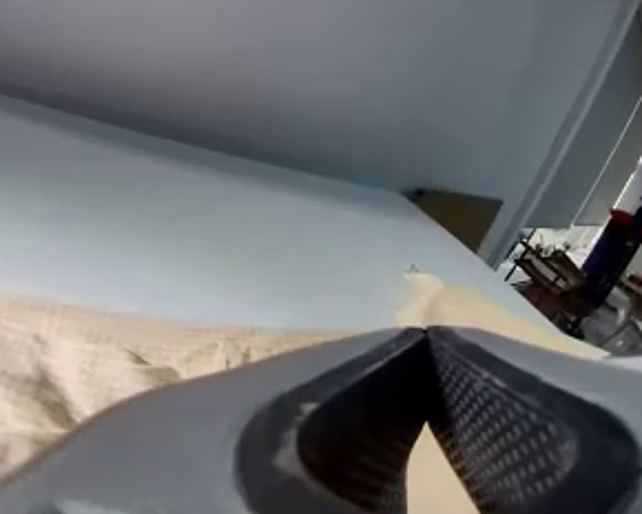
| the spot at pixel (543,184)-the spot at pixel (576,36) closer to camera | The spot at pixel (576,36). |
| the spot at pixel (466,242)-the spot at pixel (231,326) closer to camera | The spot at pixel (231,326). |
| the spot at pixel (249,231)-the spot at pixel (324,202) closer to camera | The spot at pixel (249,231). |
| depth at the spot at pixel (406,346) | 0.101 m. |
